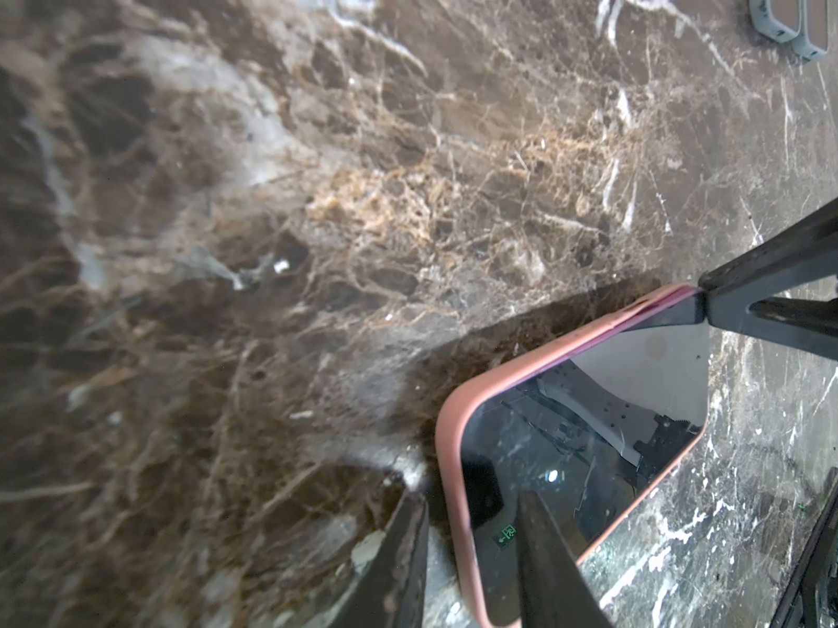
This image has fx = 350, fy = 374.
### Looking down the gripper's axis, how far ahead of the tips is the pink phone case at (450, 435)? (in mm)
approximately 8 mm

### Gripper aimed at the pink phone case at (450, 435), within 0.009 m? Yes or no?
no

